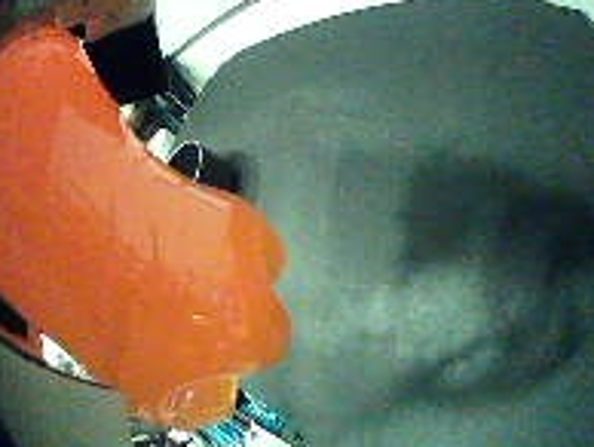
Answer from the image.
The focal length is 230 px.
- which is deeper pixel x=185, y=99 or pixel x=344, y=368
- Of pixel x=185, y=99 and pixel x=344, y=368, the one with the larger depth is pixel x=185, y=99.
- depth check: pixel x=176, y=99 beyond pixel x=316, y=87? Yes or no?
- Yes.
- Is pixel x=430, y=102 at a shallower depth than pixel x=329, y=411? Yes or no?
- No.
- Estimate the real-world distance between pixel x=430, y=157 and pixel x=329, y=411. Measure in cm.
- Between pixel x=430, y=157 and pixel x=329, y=411, the distance is 33.4 cm.
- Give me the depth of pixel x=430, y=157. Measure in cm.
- From the look of it, pixel x=430, y=157 is 24.6 cm from the camera.
